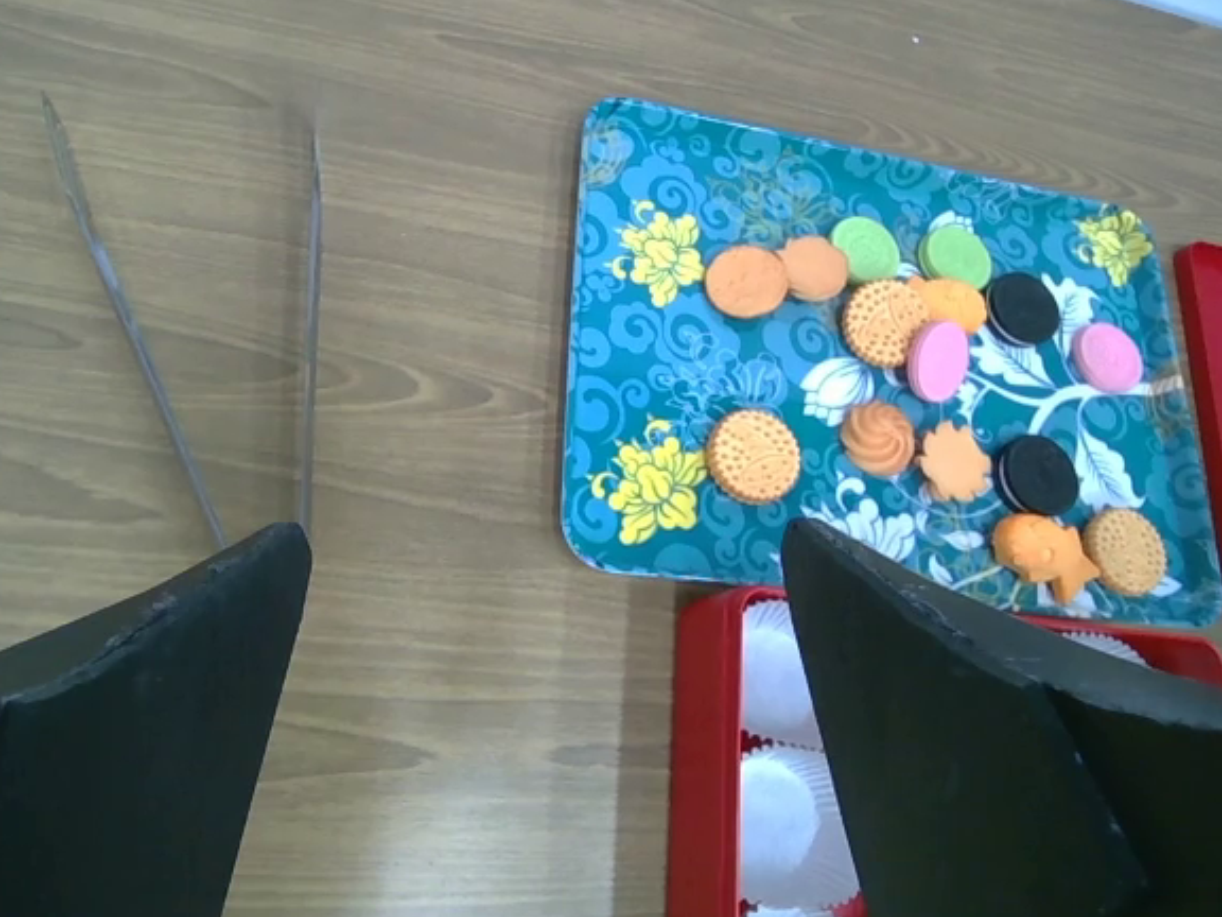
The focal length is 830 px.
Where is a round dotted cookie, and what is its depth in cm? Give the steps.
Location: (1123, 542)
Endpoints: (1104, 510), (1149, 592)
Size in the image = sqrt((1149 - 1104)**2 + (592 - 510)**2) = 94 px
True size ~ 4.8 cm
Distance from the camera = focal length * true size / size in the image = 830 * 4.8 / 94 = 42.4 cm
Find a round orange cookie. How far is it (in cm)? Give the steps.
Location: (881, 319)
Endpoints: (862, 359), (903, 282)
Size in the image = sqrt((903 - 862)**2 + (359 - 282)**2) = 87 px
True size ~ 5.0 cm
Distance from the camera = focal length * true size / size in the image = 830 * 5.0 / 87 = 47.7 cm
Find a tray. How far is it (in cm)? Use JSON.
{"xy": [679, 183], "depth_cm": 46.6}
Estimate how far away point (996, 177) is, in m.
0.529
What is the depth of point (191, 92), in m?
0.419
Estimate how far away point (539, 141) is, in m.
0.458
